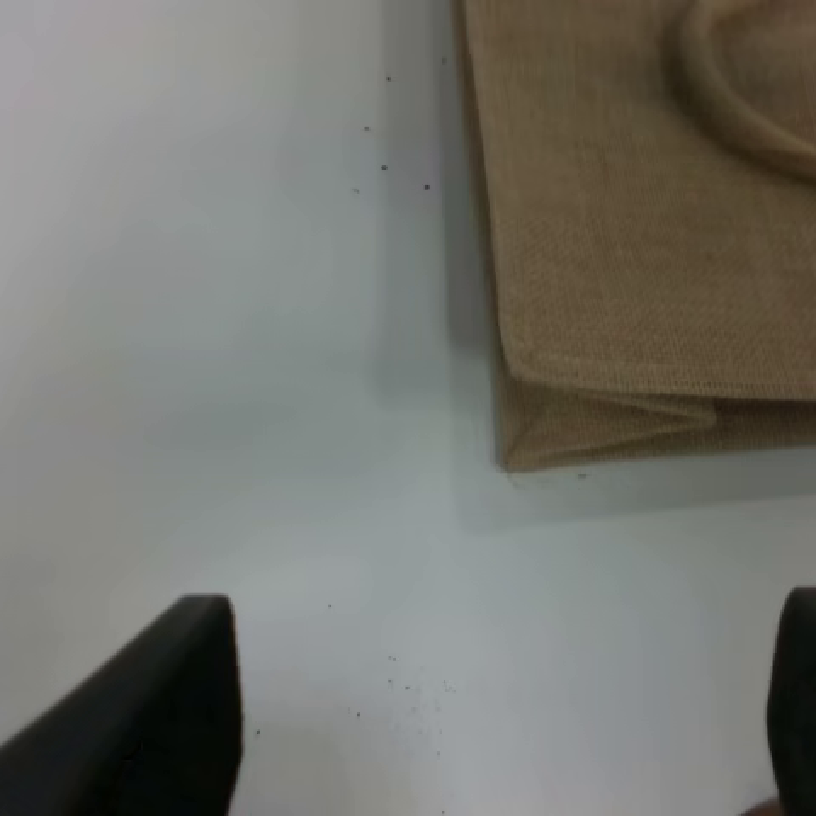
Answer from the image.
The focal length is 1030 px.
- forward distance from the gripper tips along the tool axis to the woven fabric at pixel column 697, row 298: 26 centimeters
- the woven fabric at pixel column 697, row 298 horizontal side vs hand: right
